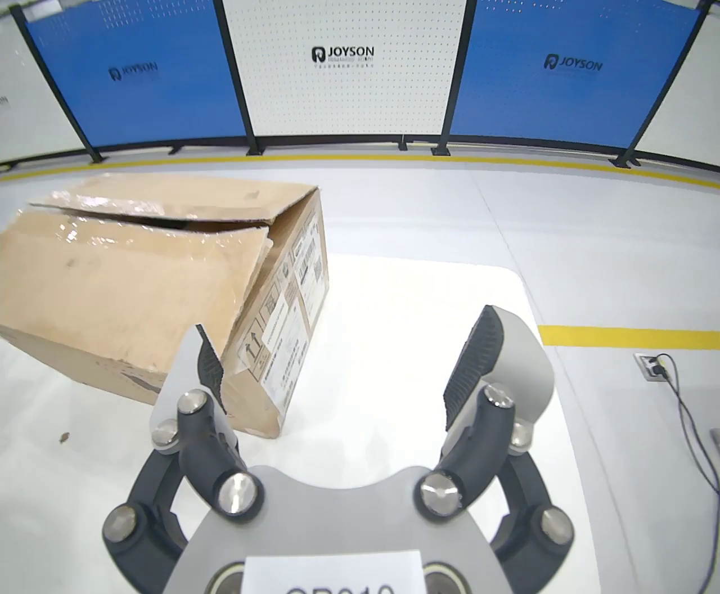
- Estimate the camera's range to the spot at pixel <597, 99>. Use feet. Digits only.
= 5.6
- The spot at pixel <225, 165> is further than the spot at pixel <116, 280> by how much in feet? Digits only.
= 5.8
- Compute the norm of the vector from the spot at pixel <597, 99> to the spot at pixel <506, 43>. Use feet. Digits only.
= 2.7
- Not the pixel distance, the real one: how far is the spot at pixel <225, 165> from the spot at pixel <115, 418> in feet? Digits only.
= 7.1
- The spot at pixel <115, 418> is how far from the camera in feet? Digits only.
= 1.0
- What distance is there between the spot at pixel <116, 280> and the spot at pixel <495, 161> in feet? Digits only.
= 8.0
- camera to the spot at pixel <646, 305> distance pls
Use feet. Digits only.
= 3.8
